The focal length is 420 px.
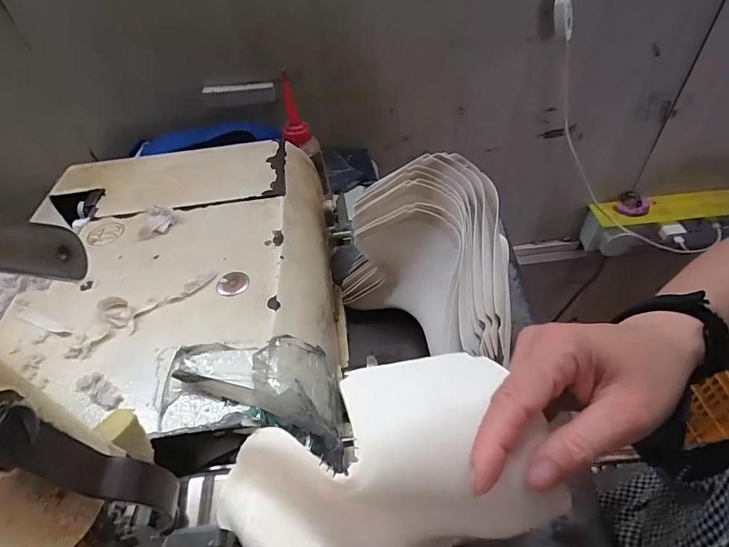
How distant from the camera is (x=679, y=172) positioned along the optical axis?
2.573 feet

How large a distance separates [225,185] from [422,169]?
0.193 meters

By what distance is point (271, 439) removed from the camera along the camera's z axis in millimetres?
204

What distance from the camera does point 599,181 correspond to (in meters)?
0.792

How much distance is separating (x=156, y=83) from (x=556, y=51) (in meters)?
0.568

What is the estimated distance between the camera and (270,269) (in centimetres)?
32.7

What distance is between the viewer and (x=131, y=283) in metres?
0.323

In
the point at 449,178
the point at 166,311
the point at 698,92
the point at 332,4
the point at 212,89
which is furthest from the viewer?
the point at 698,92

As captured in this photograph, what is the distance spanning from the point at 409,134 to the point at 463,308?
0.407m

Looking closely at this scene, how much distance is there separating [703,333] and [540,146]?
55.1cm

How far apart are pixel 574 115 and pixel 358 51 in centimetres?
35.5

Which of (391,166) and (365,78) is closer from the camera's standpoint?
(365,78)

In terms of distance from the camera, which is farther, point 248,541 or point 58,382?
point 58,382

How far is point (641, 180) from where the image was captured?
792mm

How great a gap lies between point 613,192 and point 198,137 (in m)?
0.746

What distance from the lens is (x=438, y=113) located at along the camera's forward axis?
0.650 meters

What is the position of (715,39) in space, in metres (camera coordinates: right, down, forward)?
(0.501, -0.335, 0.602)

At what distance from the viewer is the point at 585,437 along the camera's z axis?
19.4cm

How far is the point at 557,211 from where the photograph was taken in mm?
847

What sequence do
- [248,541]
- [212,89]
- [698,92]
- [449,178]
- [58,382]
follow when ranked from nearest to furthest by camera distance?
[248,541] < [58,382] < [449,178] < [212,89] < [698,92]

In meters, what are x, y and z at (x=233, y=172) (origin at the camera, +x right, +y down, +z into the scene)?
(-0.134, -0.103, 0.429)

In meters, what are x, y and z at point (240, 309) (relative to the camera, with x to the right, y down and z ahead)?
(-0.089, 0.026, 0.300)

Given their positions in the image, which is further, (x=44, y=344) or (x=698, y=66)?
(x=698, y=66)
